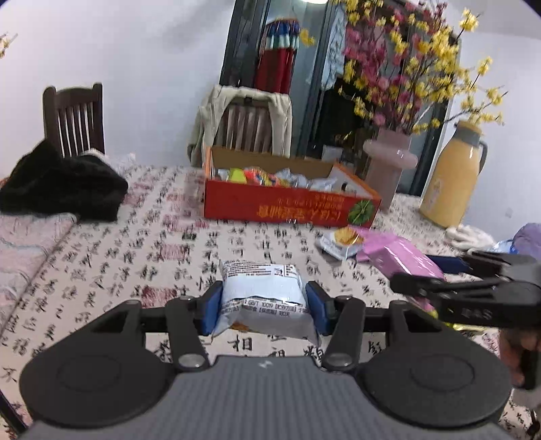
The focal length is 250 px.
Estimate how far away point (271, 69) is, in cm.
124.8
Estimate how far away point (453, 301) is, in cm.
13.1
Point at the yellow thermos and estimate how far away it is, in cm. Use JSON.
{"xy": [453, 179], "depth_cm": 54.5}
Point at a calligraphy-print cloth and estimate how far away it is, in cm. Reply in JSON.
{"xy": [135, 257], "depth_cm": 29.0}
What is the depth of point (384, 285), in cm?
33.1
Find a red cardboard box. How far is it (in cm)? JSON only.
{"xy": [291, 206], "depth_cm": 42.2}
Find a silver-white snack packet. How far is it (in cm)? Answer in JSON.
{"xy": [262, 291], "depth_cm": 12.6}
